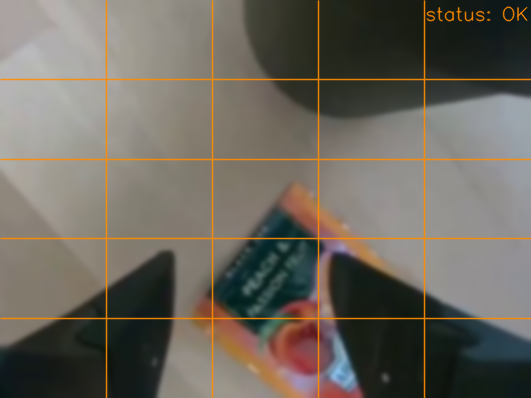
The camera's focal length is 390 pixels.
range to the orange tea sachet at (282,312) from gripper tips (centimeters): 4.2
